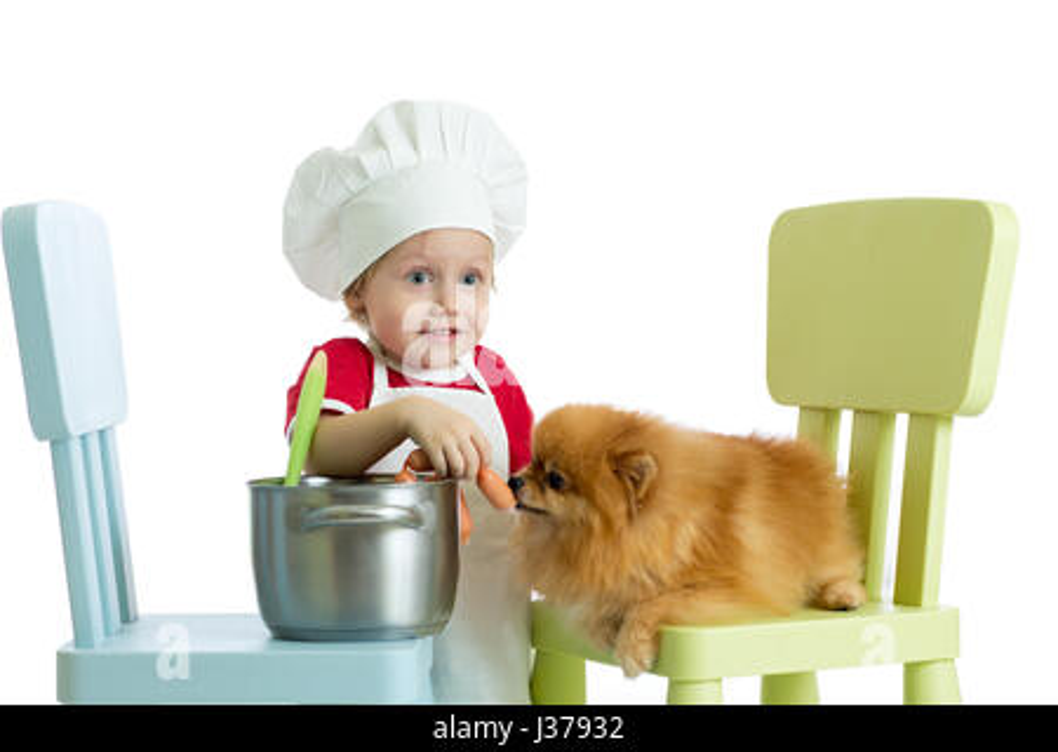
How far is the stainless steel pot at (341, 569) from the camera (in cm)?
278.4
